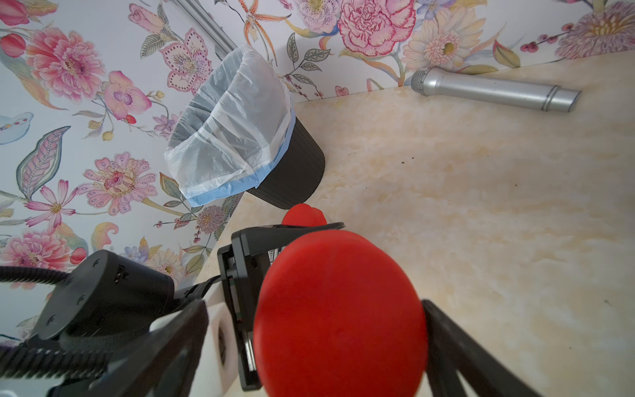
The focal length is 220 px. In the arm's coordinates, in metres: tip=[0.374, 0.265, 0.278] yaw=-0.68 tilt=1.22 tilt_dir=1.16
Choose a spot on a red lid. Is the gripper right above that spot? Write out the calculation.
Red lid: pixel (340, 316)
Going straight down, the gripper lands at: (311, 316)
Gap right in the image ≈ 0.020 m
Gap up in the image ≈ -0.003 m
Image right, in the arm's axes = (cos(yaw), sin(yaw)) = (cos(-0.68), sin(-0.68)) = (0.778, -0.629)
Image up, in the arm's axes = (-sin(yaw), cos(yaw)) = (0.629, 0.778)
Move = gap right * image right + gap up * image up = 0.020 * (0.778, -0.629) + (-0.003) * (0.629, 0.778) = (0.014, -0.015) m
Goal = tip + move = (0.374, 0.265) + (0.014, -0.015) = (0.388, 0.250) m
Length of the move = sqrt(0.014^2 + (-0.015)^2) = 0.021 m
Lined up (within 0.02 m)? 0.021 >= 0.02, so no
